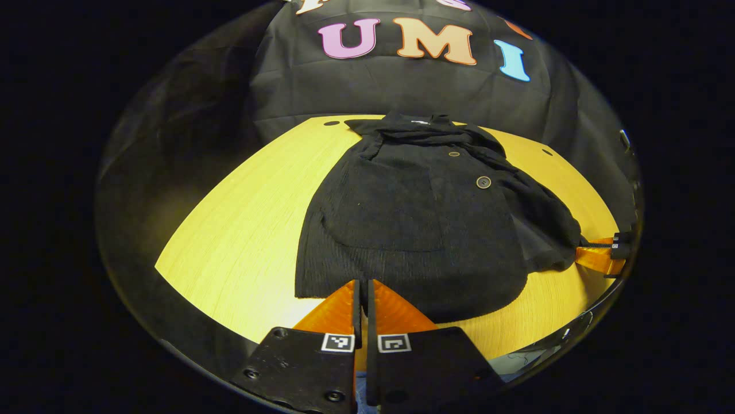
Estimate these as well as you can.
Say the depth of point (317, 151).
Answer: About 34 cm
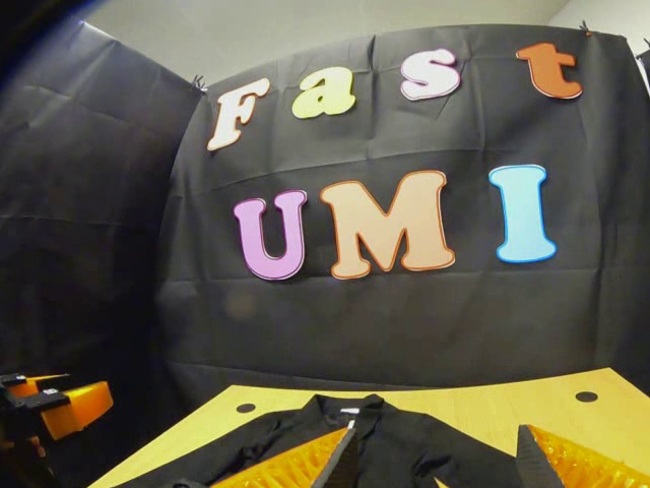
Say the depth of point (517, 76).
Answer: About 82 cm
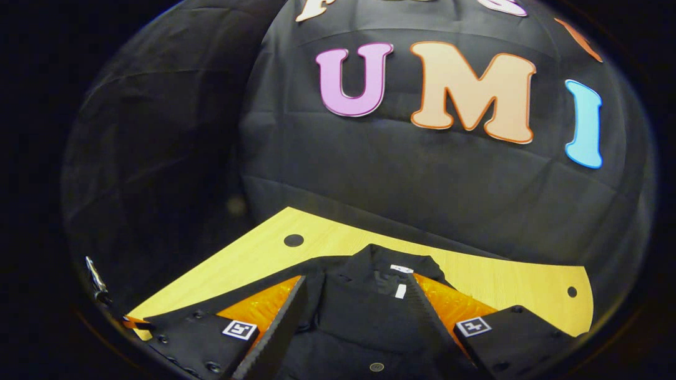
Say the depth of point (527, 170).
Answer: About 38 cm
